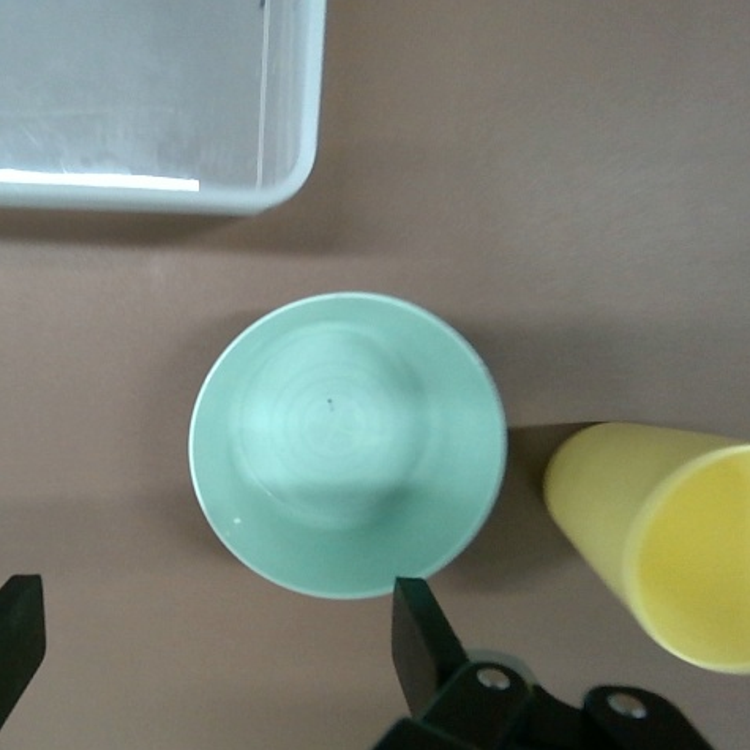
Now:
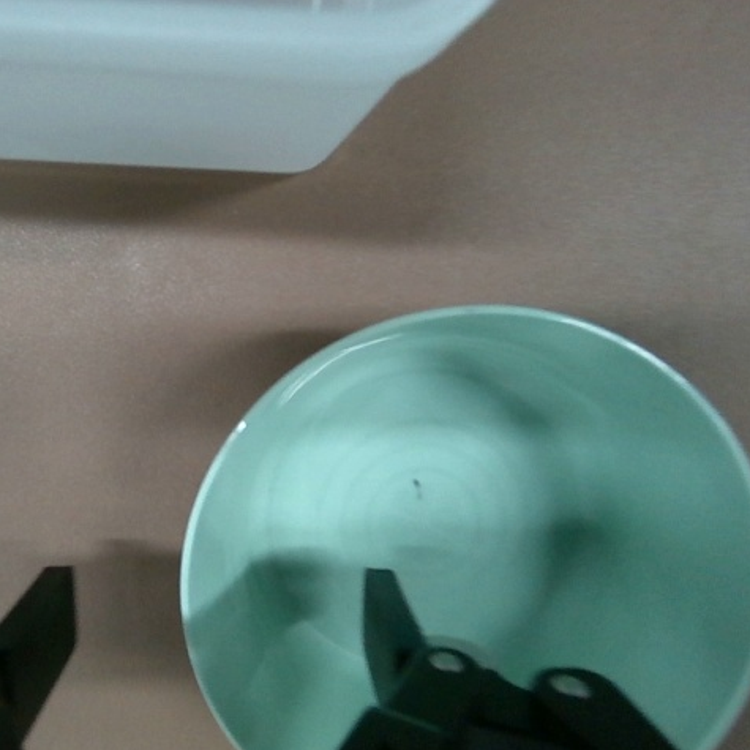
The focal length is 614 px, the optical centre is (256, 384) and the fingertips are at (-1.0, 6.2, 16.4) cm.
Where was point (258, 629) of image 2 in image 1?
[235, 488]
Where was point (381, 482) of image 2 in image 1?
[308, 401]
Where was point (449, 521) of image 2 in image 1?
[350, 424]
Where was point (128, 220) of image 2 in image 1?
[151, 243]
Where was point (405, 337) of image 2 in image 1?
[317, 311]
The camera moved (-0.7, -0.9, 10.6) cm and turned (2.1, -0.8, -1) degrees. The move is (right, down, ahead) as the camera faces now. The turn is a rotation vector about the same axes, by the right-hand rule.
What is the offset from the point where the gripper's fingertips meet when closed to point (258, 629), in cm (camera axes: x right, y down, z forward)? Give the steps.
Same point in image 1: (235, 488)
Lens distortion: small
With the camera's turn undone = (235, 488) rotated by (-2.1, 0.8, 1) degrees = (241, 511)
Disparity in y = 511 - 629 = -118 px
Pixels from centre = 511 - 384 = 127 px
Depth = (focal length * move down - pixels from centre * move ahead) / disparity = (614 * (-0.9) - 127 * 10.6) / (-118) = (-552.6 - 1346.2) / (-118) = -1898.8 / (-118) = 16.1 cm
Right of the camera = (x - centre x) * depth / focal length = (258 - 256) * 16.1 / 614 = 0.1 cm
Down from the camera = (y - centre y) * depth / focal length = (629 - 384) * 16.1 / 614 = 6.4 cm
From the fingertips = (right, down, depth) - fingertips = (0.1, 6.4, 16.1) - (-1.0, 6.2, 16.4) = (1.1, 0.2, -0.3) cm
Would closing now pinch that exact spot? yes
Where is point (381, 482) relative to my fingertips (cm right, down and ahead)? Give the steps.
Same point in image 1: (308, 401)
Lens distortion: small
With the camera's turn undone = (308, 401) rotated by (-2.1, 0.8, 1) degrees = (316, 425)
Disparity in x = 316 - 381 = -65 px
Pixels from centre = 316 - 256 = 60 px
Depth = (focal length * move right - pixels from centre * move ahead) / disparity = (614 * (-0.7) - 60 * 10.6) / (-65) = (-429.8 - 636) / (-65) = -1065.8 / (-65) = 16.4 cm
Right of the camera = (x - centre x) * depth / focal length = (381 - 256) * 16.4 / 614 = 3.3 cm
Down from the camera = (y - centre y) * depth / focal length = (482 - 384) * 16.4 / 614 = 2.6 cm
From the fingertips = (right, down, depth) - fingertips = (3.3, 2.6, 16.4) - (-1.0, 6.2, 16.4) = (4.3, -3.6, 0.0) cm
Would closing now pinch that exact spot? no
